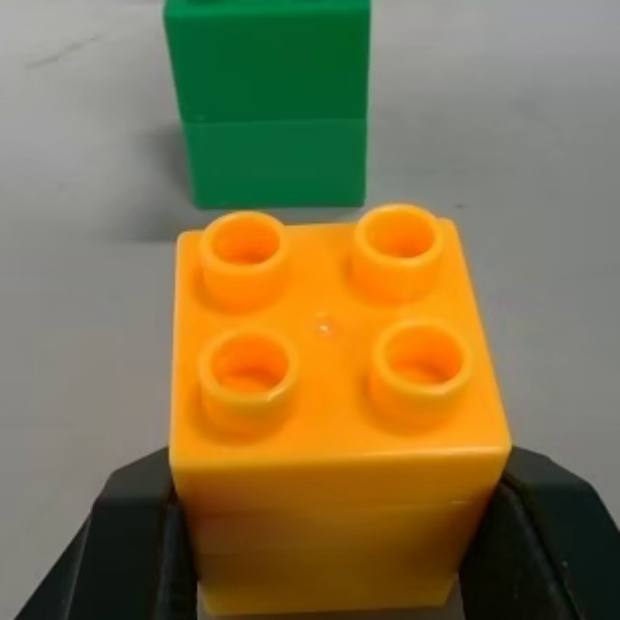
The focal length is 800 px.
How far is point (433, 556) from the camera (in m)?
0.089
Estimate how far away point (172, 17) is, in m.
0.115
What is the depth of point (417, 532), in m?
0.084
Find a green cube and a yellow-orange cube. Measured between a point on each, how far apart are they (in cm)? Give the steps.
Green cube: pixel (272, 75), depth ≈ 12.1 cm
Yellow-orange cube: pixel (337, 413), depth ≈ 7.6 cm
Difference in the image plane ≈ 5.3 cm
Depth difference = 12.1 - 7.6 = 4.5 cm
Straight-line distance = √(difference in the image plane² + depth difference²) = √(5.3² + 4.5²) = 7.0 cm
